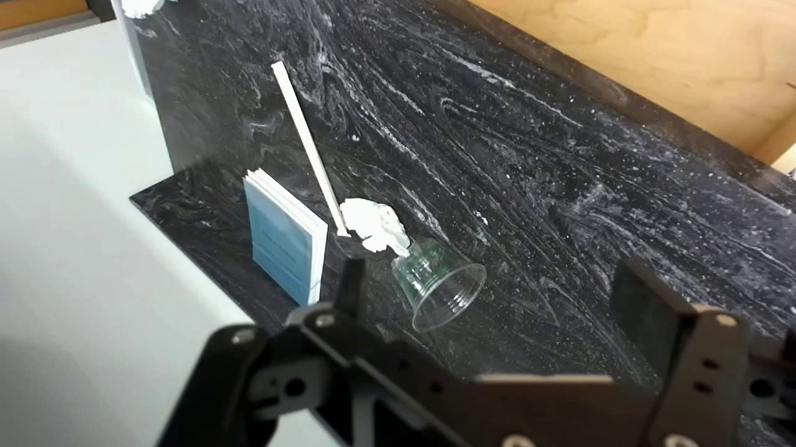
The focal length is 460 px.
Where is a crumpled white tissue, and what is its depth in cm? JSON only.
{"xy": [374, 224], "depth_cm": 53.8}
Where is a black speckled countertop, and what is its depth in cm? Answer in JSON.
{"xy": [528, 155], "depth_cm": 38.8}
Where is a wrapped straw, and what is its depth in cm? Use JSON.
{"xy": [308, 146], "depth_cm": 58.5}
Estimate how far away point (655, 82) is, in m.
0.437
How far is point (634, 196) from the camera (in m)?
0.346
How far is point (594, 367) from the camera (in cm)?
46.8
